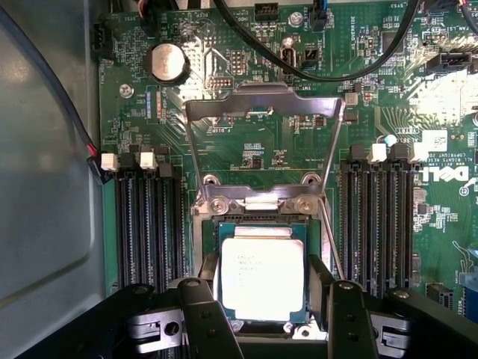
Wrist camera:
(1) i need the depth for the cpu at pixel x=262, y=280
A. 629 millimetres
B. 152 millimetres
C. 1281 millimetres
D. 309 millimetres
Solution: B
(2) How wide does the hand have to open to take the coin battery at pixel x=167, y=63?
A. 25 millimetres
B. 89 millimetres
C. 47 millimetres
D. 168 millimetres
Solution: A
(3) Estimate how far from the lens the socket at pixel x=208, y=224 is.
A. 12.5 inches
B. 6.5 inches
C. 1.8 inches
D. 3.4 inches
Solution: B
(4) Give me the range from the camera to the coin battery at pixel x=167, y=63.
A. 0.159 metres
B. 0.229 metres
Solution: A
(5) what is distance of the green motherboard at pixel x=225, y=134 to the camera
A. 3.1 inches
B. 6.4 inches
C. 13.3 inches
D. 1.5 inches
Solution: B
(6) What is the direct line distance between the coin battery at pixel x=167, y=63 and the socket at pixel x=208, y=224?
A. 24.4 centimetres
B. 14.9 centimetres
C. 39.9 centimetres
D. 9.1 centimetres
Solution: D
